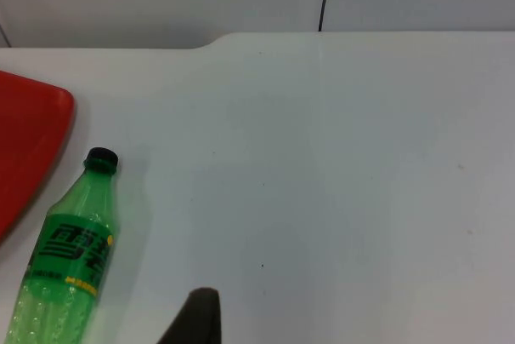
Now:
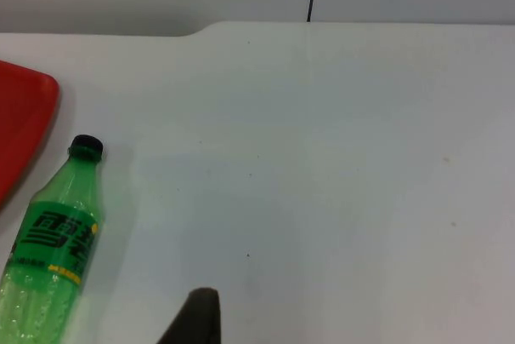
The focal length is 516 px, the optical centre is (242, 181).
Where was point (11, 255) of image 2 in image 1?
[29, 267]
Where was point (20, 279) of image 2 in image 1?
[38, 291]
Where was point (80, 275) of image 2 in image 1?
[96, 287]
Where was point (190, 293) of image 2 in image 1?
on the gripper
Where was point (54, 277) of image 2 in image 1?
[71, 289]
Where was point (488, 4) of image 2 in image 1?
[499, 11]
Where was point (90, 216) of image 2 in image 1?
[106, 228]
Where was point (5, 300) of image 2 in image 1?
[23, 312]
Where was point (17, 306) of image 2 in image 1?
[35, 319]
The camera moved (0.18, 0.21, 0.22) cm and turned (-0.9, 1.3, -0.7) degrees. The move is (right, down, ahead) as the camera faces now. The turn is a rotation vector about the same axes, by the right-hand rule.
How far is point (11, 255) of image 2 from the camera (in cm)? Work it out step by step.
Match in image 1: (29, 267)
Lens distortion: small
Without the rotation = (29, 267) rotated by (0.9, -1.3, 0.7) degrees = (15, 257)
Shift in x = 15 − 11 = 4 px, too small to triangulate
Depth ≈ 42.4 cm
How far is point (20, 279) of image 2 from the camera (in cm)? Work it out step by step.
Match in image 1: (38, 291)
Lens distortion: small
Without the rotation = (38, 291) rotated by (0.9, -1.3, 0.7) degrees = (24, 281)
Shift in x = 24 − 20 = 4 px, too small to triangulate
Depth ≈ 40.6 cm
